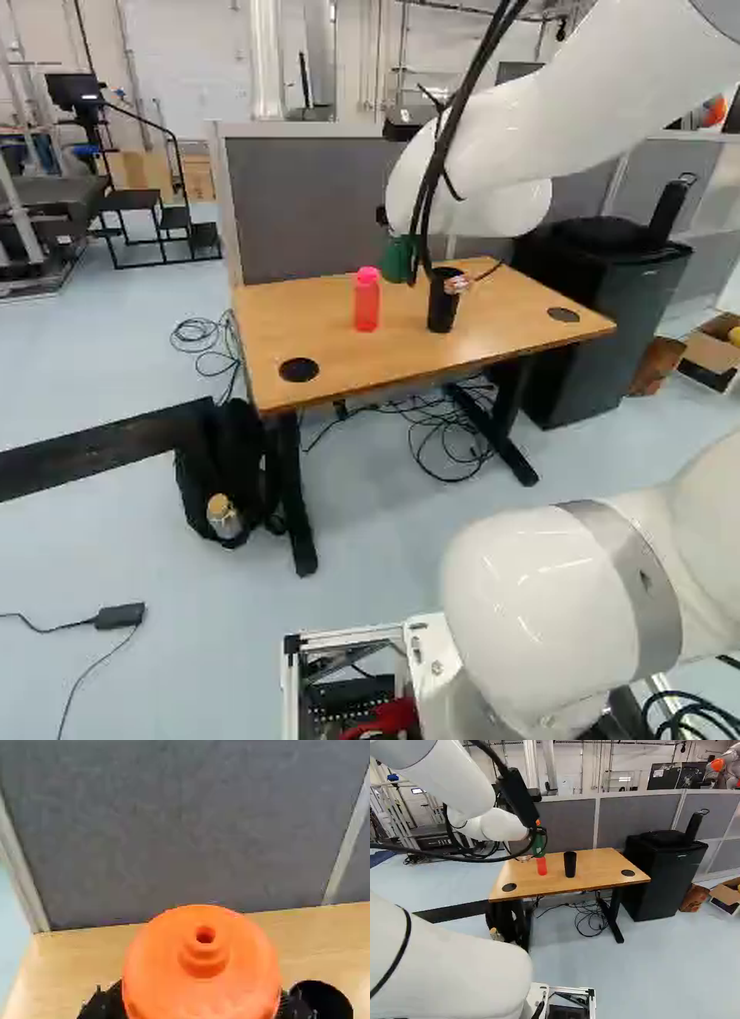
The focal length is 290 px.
**Question:** how far away is the spot at [70, 903] from the camera in this shot
Give it in centimetres. Just the number.
**Answer:** 76.4

**Question:** From the camera's viewpoint, is the spot at [203, 794] closer in than the spot at [12, 929]?
**Answer:** yes

**Question:** How far does the camera sit from the spot at [335, 799]? Give it in centimetres. Just the number.
**Answer:** 74.8

**Question:** How far back from the lens is the spot at [41, 795]? Give it in centimetres. Just the number.
**Answer:** 63.5

**Question:** Checking: how far is the spot at [19, 992] from my camera right now? Give it in centimetres. Just the number.
**Answer:** 58.8

**Question:** Work out how far the spot at [119, 775] is from the camera's viewpoint. Give it in centimetres. Just the number.
**Answer:** 64.4

